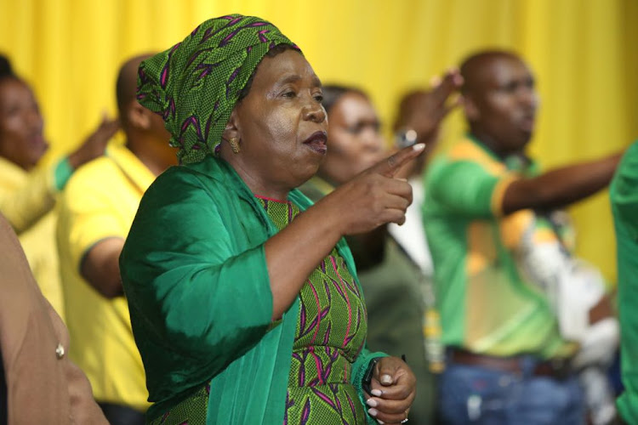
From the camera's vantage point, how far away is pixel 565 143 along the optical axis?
13.0 meters

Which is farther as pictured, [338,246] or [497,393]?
[497,393]

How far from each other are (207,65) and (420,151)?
411 millimetres

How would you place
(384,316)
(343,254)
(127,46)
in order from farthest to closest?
(127,46), (384,316), (343,254)

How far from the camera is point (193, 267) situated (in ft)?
11.3

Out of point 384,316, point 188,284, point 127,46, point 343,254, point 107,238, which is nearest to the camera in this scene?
point 188,284

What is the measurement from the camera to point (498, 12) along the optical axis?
12.9 metres

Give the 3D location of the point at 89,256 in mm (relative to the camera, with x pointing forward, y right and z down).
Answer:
(5575, -588, 112)

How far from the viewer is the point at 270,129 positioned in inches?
153

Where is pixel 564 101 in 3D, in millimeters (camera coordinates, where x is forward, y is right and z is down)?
(12991, 1468, -664)

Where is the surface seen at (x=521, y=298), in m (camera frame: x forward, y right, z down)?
(7.83, 0.73, 0.31)

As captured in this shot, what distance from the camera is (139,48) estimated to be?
428 inches

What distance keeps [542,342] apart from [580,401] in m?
0.29

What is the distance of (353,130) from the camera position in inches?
303

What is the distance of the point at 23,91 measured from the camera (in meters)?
8.34

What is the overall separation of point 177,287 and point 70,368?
261mm

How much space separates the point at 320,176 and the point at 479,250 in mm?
746

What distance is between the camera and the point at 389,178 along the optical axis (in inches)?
143

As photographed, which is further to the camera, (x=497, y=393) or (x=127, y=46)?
(x=127, y=46)

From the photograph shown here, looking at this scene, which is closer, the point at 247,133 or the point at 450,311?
the point at 247,133

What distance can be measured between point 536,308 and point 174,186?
430 cm

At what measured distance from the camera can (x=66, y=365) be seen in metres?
3.50

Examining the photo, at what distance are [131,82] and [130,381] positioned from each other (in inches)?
37.5
